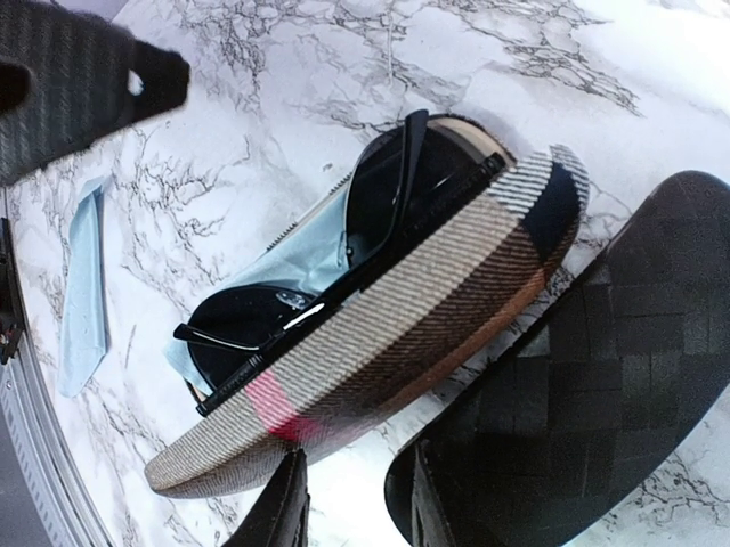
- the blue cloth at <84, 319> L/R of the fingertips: Left
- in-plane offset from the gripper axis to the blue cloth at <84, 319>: Left: 19.2 cm, down: 4.5 cm
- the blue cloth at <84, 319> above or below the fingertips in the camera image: Above
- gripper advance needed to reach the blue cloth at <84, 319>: 13.3 cm
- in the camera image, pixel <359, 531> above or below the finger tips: Below
